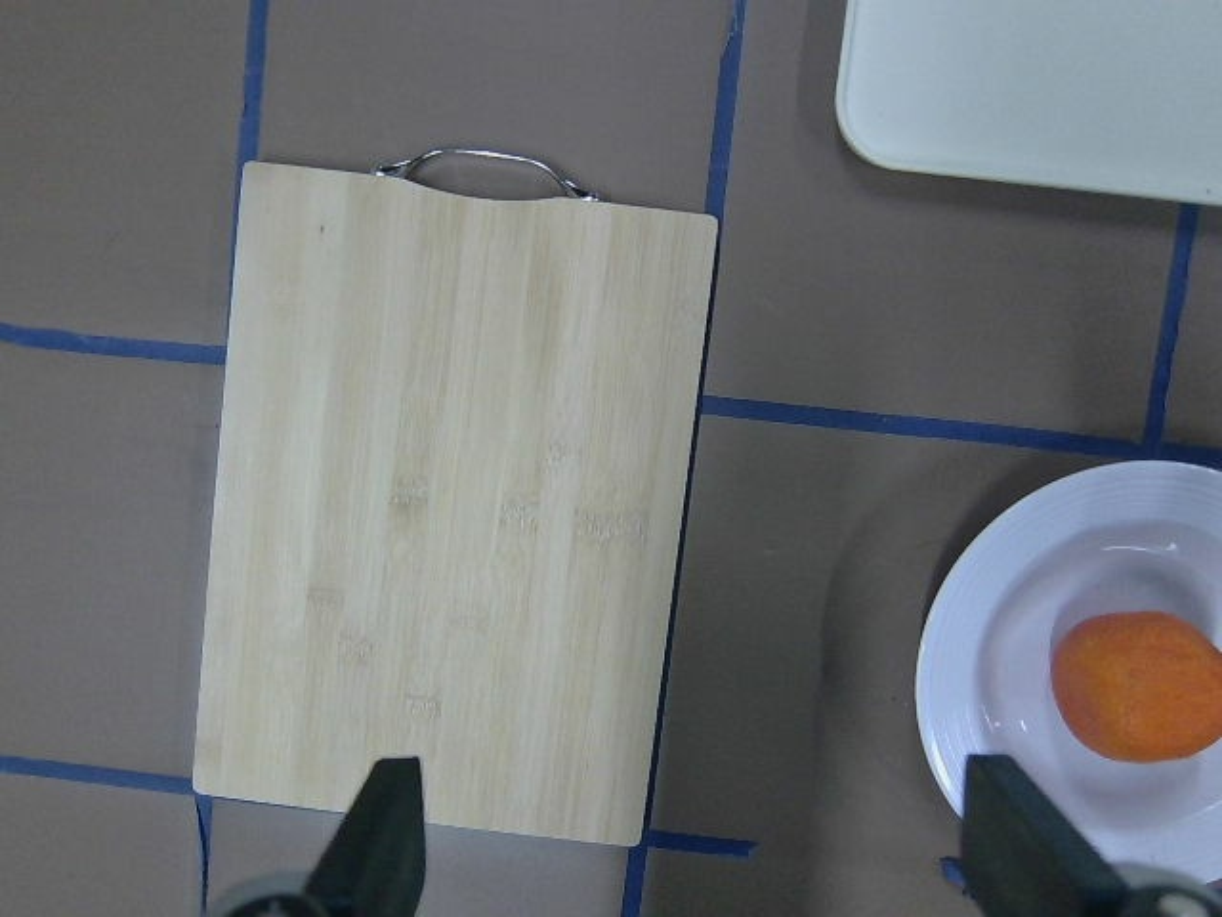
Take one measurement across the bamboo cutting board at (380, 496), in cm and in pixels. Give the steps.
Actual size ≈ 24.2 cm
Opposite edges: (218, 477), (678, 532)
Size in pixels = √((678 - 218)² + (532 - 477)²) = 463 px
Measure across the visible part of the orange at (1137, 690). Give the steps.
Actual size ≈ 7.0 cm
Opposite edges: (1137, 612), (1137, 761)
Size in pixels = 761 - 612 = 149 px
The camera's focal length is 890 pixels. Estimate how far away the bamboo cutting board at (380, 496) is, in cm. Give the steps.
Distance = focal length × actual size / size in pixels = 890 × 24.2 / 463 = 46.5 cm
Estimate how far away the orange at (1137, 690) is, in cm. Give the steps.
Distance = focal length × actual size / size in pixels = 890 × 7.0 / 149 = 41.8 cm
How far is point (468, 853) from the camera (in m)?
0.491
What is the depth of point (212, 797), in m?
0.491
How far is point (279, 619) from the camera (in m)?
0.469
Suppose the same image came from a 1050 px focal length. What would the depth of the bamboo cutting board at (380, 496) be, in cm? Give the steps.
Distance = focal length × actual size / size in pixels = 1050 × 24.2 / 463 = 54.9 cm
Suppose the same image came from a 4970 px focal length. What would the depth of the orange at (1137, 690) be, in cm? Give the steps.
Distance = focal length × actual size / size in pixels = 4970 × 7.0 / 149 = 233.5 cm
